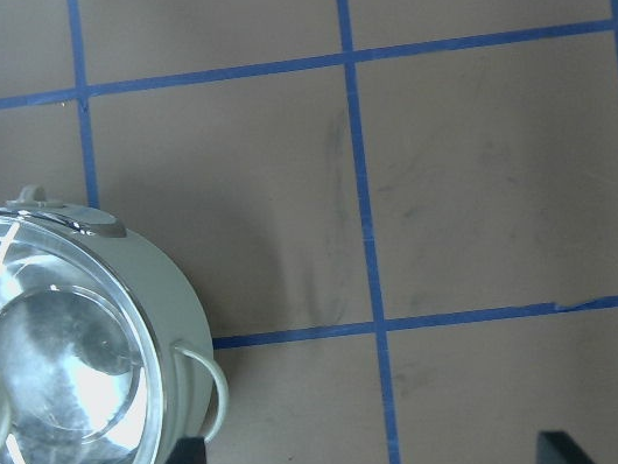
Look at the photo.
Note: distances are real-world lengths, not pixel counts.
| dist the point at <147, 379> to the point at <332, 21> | 0.333 metres |
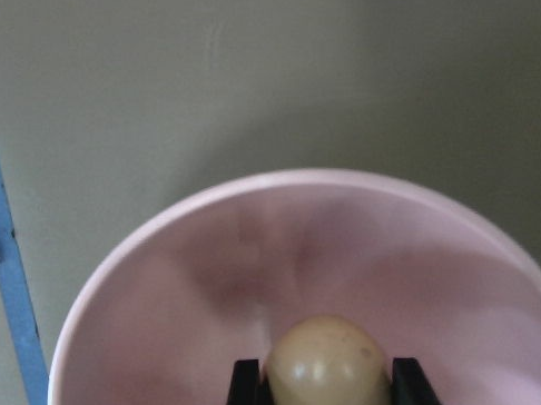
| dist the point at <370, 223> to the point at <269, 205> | 0.031 metres |
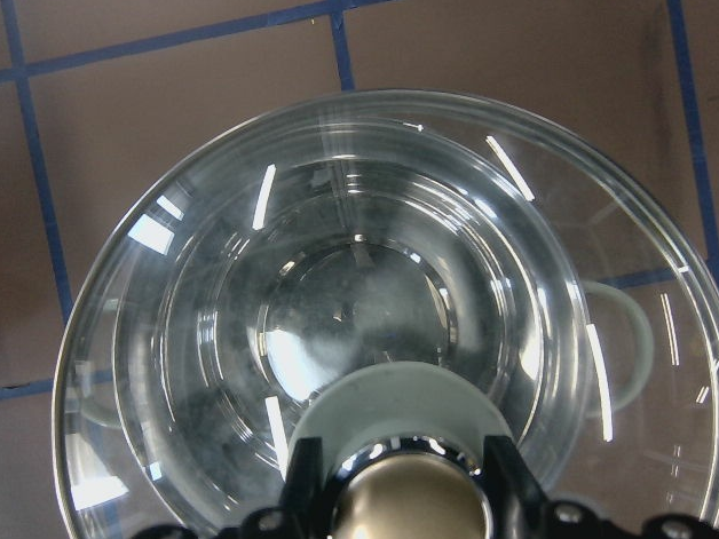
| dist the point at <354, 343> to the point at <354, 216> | 0.075 metres |
